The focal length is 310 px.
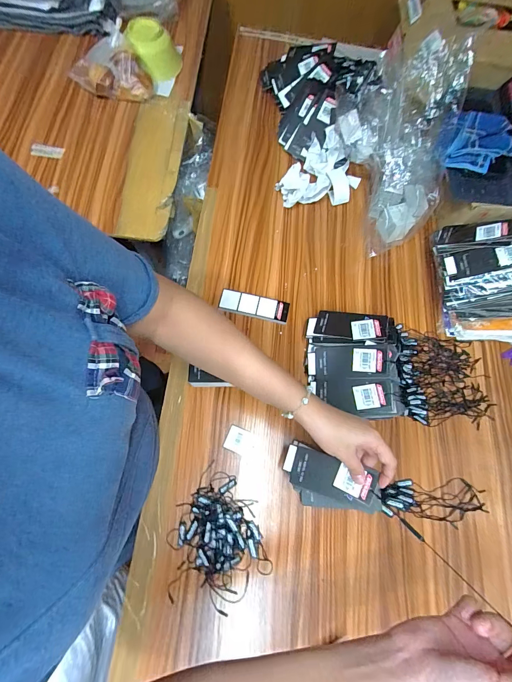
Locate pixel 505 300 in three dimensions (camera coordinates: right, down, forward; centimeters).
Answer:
(40.4, -6.5, 50.7)

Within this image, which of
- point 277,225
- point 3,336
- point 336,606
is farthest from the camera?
point 277,225

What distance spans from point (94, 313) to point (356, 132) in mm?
581

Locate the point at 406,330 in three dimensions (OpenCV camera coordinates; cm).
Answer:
(26.8, -2.0, 56.0)

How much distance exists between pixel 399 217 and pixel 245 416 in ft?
1.462

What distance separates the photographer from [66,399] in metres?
0.193

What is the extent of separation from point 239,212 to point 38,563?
638mm

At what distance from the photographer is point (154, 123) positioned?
0.727 meters

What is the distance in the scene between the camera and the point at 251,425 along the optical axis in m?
0.495

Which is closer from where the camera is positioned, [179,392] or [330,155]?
[179,392]

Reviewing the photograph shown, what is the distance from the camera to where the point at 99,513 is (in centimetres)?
22.4

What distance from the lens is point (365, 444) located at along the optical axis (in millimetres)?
374

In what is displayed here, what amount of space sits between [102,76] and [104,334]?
28.37 inches

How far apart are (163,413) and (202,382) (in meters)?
0.077

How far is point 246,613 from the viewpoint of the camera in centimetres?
41.4

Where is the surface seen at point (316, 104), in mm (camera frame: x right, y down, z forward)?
(123, -477, 633)

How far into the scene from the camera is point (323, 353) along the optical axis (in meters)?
0.499

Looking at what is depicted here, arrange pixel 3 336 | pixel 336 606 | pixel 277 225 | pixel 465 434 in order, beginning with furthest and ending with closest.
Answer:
1. pixel 277 225
2. pixel 465 434
3. pixel 336 606
4. pixel 3 336

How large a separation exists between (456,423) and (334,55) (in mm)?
796

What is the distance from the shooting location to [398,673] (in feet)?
0.760

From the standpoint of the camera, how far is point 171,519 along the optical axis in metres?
0.446

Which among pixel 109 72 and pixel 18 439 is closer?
pixel 18 439

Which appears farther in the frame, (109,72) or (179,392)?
(109,72)
